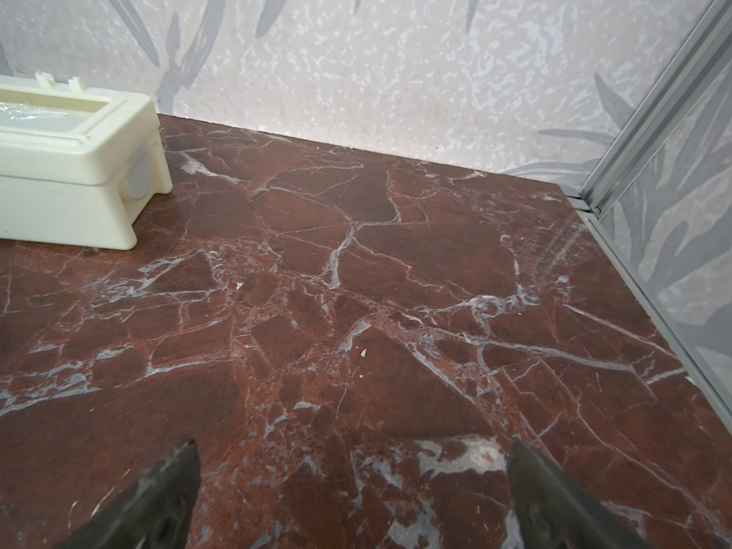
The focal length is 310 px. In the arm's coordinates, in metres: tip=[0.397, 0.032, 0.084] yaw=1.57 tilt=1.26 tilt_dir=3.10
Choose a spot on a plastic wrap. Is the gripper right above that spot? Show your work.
Plastic wrap: at (18, 115)
Spot straight below the gripper: (333, 511)
Error right in the image ≈ -0.222 m
Error up in the image ≈ 0.179 m
Image right, in the arm's axes = (cos(yaw), sin(yaw)) = (cos(1.57), sin(1.57)) = (0.001, 1.000)
Image up, in the arm's axes = (-sin(yaw), cos(yaw)) = (-1.000, 0.001)
Move = error right * image right + error up * image up = -0.222 * (0.001, 1.000) + 0.179 * (-1.000, 0.001) = (-0.179, -0.222) m
New position = tip + move = (0.397, 0.032) + (-0.179, -0.222) = (0.218, -0.190) m
Distance to move = sqrt((-0.179)^2 + (-0.222)^2) = 0.285 m
Lined up (within 0.02 m)? 0.285 >= 0.02, so no
